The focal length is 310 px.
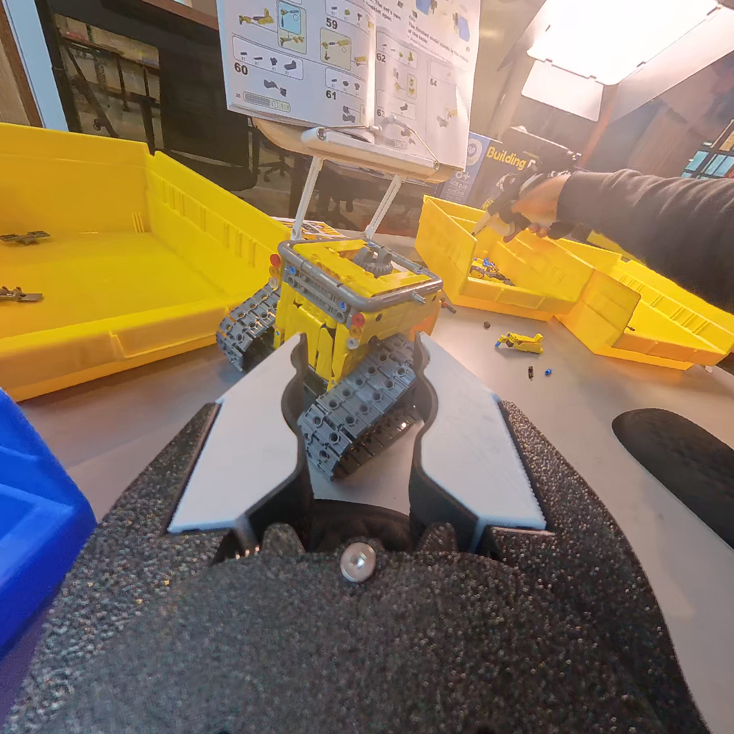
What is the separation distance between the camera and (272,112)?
1.095ft

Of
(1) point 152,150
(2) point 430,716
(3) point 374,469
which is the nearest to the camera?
(2) point 430,716

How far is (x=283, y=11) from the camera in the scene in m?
0.315

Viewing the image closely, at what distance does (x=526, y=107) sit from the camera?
0.638 metres

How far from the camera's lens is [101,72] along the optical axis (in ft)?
9.481

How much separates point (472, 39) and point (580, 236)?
709 mm

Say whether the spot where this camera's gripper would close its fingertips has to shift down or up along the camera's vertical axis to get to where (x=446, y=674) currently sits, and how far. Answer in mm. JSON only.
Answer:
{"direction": "down", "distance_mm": 55}

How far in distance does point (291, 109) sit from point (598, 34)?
2.029 ft

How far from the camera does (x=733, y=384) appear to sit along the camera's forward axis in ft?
1.711

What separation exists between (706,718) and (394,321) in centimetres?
26.5

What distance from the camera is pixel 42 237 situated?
331 millimetres

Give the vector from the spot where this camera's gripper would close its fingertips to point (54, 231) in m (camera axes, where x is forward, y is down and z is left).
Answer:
(0.195, -0.138, 0.353)

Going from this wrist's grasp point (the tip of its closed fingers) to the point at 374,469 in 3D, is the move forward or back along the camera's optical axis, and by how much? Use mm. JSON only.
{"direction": "forward", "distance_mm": 71}

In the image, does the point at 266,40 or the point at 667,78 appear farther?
the point at 667,78

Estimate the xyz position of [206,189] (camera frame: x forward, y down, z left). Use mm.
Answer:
(321, -185, 167)

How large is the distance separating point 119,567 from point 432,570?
0.180 feet

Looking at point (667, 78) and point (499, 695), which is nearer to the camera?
point (499, 695)

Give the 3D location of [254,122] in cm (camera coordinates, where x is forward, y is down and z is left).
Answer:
(34.0, -27.0, 12.4)

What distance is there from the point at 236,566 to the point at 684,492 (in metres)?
0.385

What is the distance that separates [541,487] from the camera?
0.226ft

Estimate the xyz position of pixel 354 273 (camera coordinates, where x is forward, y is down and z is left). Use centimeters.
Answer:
(19.3, -5.9, 0.8)

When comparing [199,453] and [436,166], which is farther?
[436,166]

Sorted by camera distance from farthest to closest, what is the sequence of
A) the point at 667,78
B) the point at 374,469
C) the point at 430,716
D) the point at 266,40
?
the point at 667,78, the point at 266,40, the point at 374,469, the point at 430,716

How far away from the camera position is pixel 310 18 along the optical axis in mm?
327

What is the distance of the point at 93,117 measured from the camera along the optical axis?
8.971ft

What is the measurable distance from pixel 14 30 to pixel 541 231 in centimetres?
366.6

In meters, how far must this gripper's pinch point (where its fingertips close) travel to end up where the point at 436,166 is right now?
0.434
